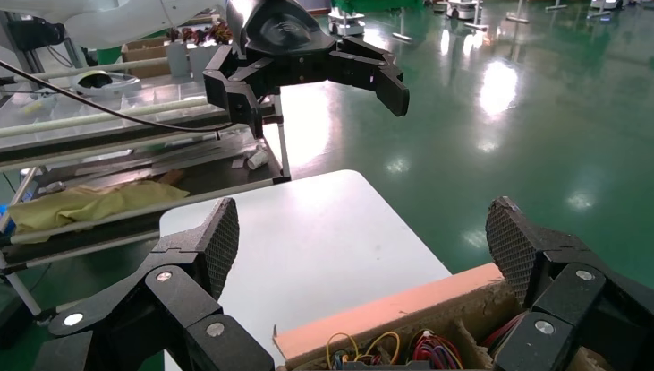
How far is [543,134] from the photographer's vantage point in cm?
302.4

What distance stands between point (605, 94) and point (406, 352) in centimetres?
423.7

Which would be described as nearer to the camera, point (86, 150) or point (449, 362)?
point (449, 362)

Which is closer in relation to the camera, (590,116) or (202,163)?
(202,163)

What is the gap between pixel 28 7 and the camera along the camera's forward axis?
1.583ft

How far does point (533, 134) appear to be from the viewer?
303.3cm

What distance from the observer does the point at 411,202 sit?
2409mm

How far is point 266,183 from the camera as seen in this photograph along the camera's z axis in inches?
66.04

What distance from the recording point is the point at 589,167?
2.62 metres

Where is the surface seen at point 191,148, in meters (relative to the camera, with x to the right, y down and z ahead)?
(-0.677, -0.185, 1.958)

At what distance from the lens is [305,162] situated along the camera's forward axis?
2886 millimetres

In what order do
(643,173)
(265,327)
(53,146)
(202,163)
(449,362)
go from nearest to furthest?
(449,362), (265,327), (53,146), (202,163), (643,173)

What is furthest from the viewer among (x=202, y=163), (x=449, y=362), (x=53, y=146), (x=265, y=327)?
(x=202, y=163)

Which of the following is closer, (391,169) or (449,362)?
(449,362)

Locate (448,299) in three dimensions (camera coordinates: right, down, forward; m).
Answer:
(0.134, 0.126, 0.425)

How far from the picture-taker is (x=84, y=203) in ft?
4.61

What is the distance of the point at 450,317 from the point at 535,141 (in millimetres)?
2951

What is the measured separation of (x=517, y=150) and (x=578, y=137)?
566 millimetres

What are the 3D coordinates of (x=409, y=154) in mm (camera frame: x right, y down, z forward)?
(610, -228, 2881)

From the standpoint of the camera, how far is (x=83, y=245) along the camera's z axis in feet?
4.73

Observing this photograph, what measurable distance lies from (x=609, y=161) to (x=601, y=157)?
7.4 cm

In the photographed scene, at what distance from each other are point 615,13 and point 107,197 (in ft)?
26.14

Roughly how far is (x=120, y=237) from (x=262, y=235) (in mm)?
796
